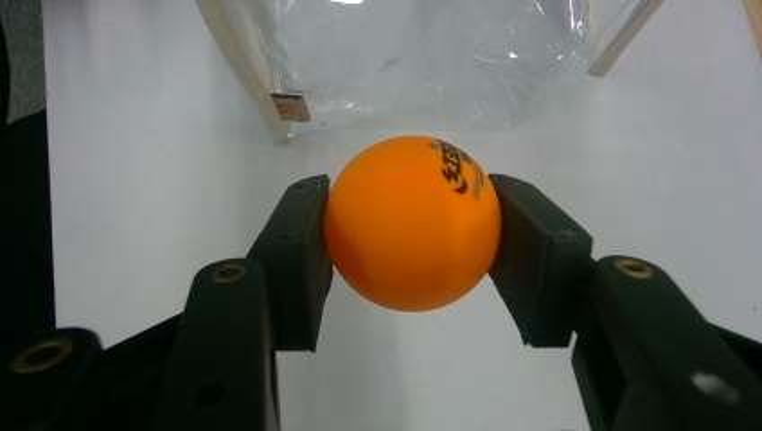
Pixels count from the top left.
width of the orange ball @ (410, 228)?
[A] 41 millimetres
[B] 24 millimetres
A
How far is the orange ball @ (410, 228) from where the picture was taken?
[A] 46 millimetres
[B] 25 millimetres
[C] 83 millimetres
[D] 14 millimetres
C
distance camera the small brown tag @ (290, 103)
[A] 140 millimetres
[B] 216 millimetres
B
